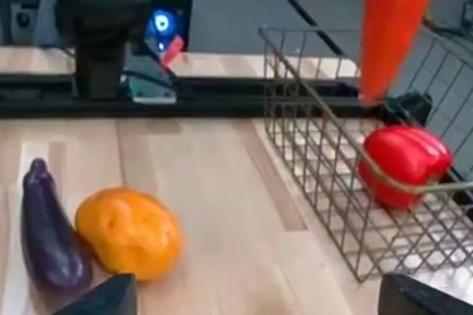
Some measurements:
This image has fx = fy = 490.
Any idea how wide the orange pepper at pixel [128, 227] is? 86 millimeters.
